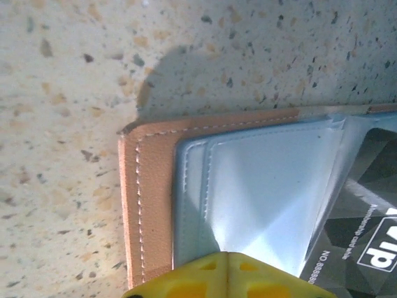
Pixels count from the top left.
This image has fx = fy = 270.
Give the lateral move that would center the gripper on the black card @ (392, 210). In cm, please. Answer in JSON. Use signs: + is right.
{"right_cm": 6.5}

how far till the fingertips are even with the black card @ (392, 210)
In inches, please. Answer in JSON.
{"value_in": 0.9}

